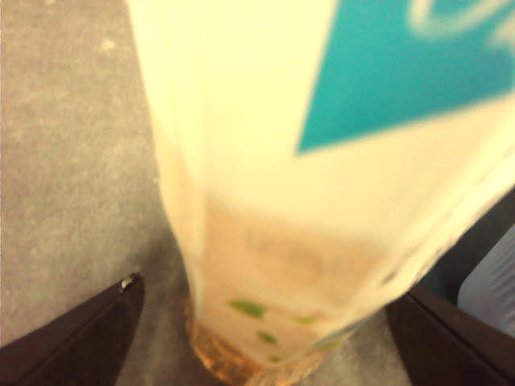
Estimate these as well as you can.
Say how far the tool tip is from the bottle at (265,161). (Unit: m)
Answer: about 0.079 m
